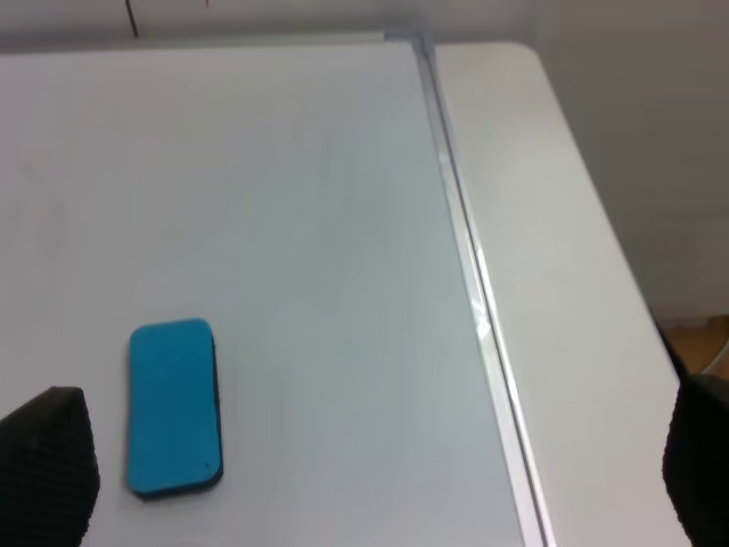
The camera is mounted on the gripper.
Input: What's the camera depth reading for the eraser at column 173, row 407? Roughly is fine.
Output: 440 mm
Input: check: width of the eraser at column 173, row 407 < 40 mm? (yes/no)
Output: no
